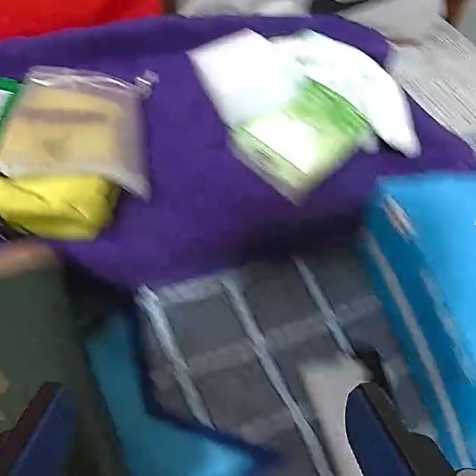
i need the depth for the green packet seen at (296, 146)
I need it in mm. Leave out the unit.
252

